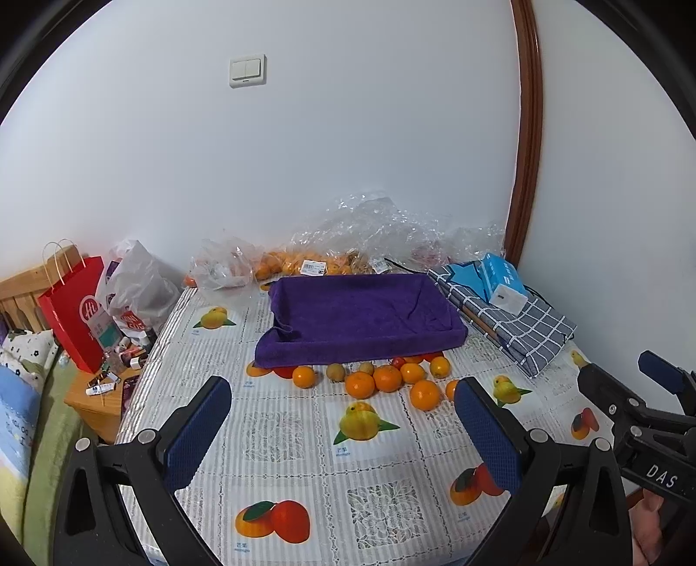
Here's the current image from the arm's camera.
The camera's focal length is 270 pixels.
Who is nearer to the camera, the orange at (359,384) or the purple towel?
A. the orange B. the purple towel

A.

What is the distance between the orange at (359,384) and the purple towel at (339,319), measured point to point?
A. 0.11 meters B. 0.17 meters

B.

The orange at (359,384) width? I need it in m. Round it.

0.04 meters.

